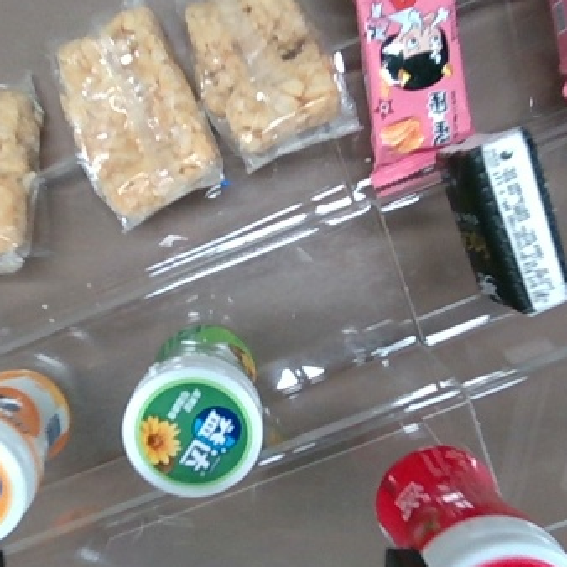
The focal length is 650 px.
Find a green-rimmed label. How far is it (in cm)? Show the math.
Pixel: (192, 423)
Edge pixels: (143, 411), (245, 453)
Span in pixels = sqrt((245 - 143)^2 + (453 - 411)^2) = 110 px
Physical span ≈ 4.3 cm
Distance from the camera = focal length * physical span / span in pixels = 650 * 4.3 / 110 = 25.4 cm
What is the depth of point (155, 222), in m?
0.400
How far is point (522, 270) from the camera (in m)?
0.266
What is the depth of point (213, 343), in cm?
30.0
